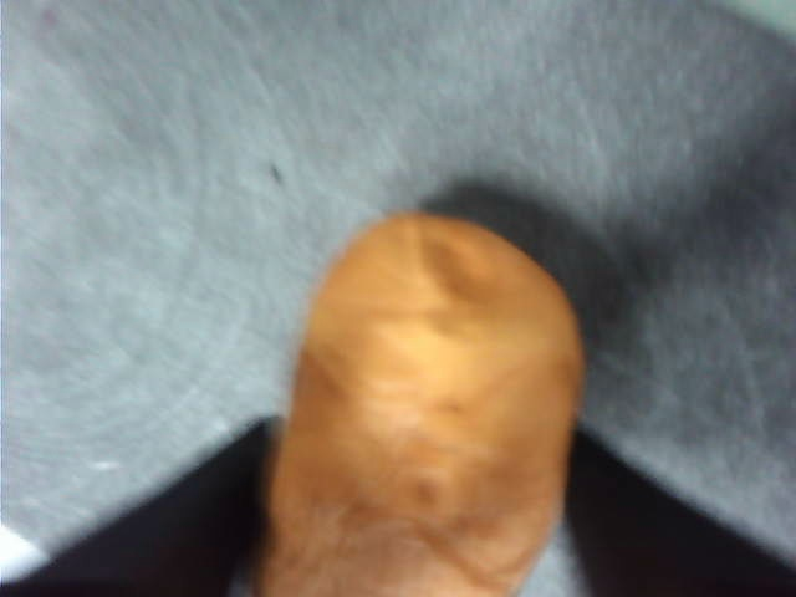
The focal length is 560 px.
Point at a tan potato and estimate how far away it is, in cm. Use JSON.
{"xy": [421, 469], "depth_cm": 8.6}
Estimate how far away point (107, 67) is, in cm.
13.8
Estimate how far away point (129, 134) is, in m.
0.141
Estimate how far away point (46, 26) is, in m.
0.140
